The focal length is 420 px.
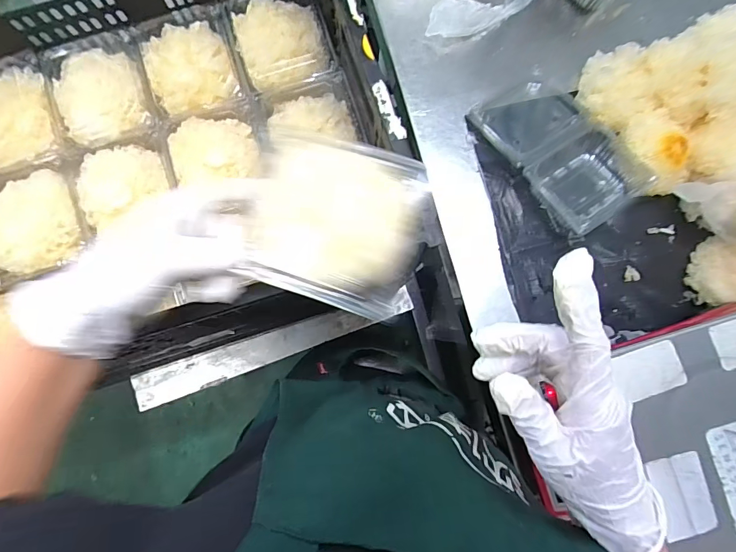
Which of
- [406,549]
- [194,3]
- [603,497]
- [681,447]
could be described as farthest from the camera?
[194,3]

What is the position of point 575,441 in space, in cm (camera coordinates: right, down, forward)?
(12.6, 10.0, 25.4)

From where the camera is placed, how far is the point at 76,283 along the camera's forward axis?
0.903ft

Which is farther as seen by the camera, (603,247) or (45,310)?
(603,247)

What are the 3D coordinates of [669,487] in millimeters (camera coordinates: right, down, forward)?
(315, 220, 436)

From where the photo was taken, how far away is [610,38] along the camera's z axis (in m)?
0.63

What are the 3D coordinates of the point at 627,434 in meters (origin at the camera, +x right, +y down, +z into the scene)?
(0.159, 0.097, 0.255)

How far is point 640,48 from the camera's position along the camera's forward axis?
22.36 inches

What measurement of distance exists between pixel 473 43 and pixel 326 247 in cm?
48.9

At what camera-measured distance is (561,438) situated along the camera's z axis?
0.843 feet

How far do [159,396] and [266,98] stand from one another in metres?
0.58

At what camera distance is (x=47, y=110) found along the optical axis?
0.49 meters

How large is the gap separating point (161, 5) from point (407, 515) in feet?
1.91

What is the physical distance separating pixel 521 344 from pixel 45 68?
610 millimetres

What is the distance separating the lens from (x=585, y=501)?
26.3 cm

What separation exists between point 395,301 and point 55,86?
59.4cm

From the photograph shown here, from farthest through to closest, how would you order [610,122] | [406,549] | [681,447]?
[610,122]
[681,447]
[406,549]

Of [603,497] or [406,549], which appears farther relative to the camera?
[603,497]

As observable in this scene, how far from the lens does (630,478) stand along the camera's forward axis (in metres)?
0.26

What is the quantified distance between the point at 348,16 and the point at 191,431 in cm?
124.1

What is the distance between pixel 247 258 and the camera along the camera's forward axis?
0.31 meters

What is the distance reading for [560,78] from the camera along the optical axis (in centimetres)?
60.4

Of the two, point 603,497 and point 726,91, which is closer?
point 603,497
